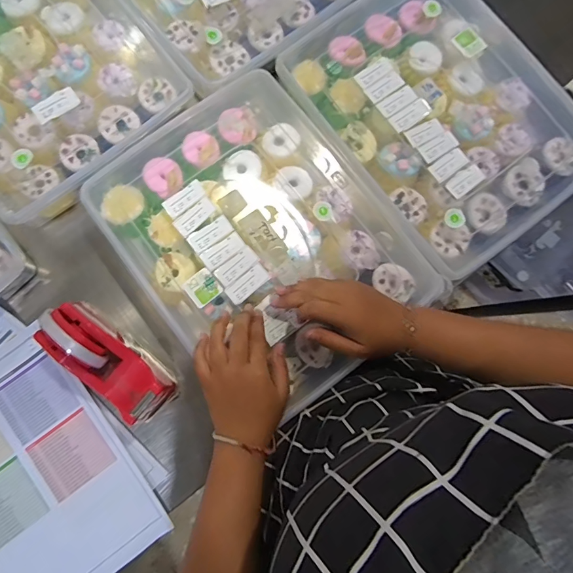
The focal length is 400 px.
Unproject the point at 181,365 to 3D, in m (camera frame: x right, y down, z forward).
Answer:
(-0.137, 0.100, 0.506)

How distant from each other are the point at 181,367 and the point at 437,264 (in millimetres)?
337

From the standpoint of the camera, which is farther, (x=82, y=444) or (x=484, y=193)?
(x=484, y=193)

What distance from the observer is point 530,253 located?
3.653 feet

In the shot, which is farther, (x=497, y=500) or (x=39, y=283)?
(x=39, y=283)

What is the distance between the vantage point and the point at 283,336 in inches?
18.24

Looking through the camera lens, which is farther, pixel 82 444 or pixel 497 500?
pixel 82 444

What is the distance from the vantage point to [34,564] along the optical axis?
0.44m

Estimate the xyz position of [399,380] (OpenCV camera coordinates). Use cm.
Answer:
(11.6, 9.9, 45.5)

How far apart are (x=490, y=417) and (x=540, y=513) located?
0.148 ft

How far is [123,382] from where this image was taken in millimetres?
430

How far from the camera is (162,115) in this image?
49.7 cm

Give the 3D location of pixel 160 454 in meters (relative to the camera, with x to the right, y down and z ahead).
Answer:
(-0.157, 0.204, 0.486)

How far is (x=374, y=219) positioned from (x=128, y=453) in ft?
1.35

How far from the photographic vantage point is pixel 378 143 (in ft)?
1.79

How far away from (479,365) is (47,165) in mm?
532

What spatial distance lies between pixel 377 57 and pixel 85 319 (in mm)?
508

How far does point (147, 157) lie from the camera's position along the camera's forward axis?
494mm

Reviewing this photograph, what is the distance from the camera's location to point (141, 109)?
48.8cm

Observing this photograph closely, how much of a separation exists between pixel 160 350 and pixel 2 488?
0.24 metres

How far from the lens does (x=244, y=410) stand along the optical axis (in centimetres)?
39.9
